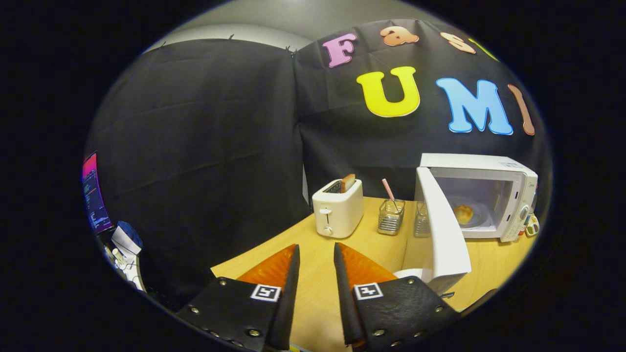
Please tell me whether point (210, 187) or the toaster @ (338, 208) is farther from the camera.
Looks like point (210, 187).

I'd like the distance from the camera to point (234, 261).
Maybe 40.4 centimetres.

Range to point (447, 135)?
47.9 centimetres from the camera.

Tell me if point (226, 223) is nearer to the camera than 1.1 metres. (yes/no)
yes

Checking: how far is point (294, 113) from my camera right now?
Estimated at 90.1 centimetres.

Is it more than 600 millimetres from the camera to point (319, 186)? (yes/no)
yes

